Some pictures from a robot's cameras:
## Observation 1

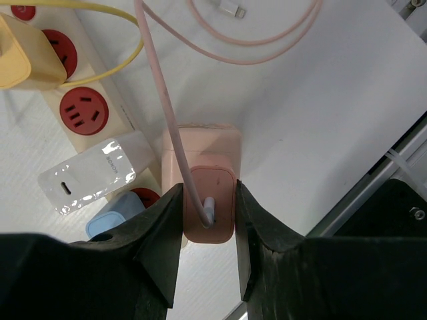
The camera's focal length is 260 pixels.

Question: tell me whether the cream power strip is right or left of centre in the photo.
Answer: left

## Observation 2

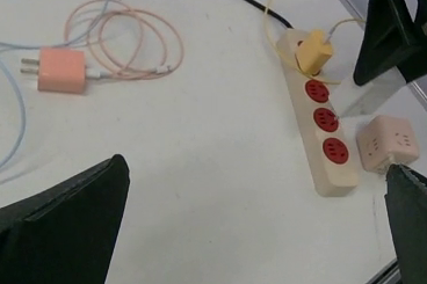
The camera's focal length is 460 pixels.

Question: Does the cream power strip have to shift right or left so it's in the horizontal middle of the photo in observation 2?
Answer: left

